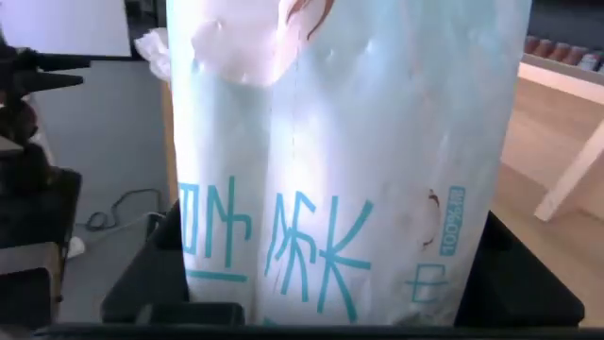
deeper object, the spot at x=564, y=232 vs the spot at x=571, y=124 = spot at x=571, y=124
the spot at x=585, y=16 depth (from camera) (centimetres) = 145.9
distance from camera to the spot at x=547, y=133 (centimetres) = 42.9
distance camera to the spot at x=554, y=151 (centimetres) = 42.4
estimated depth of the spot at x=567, y=190 (centimetres) = 33.1
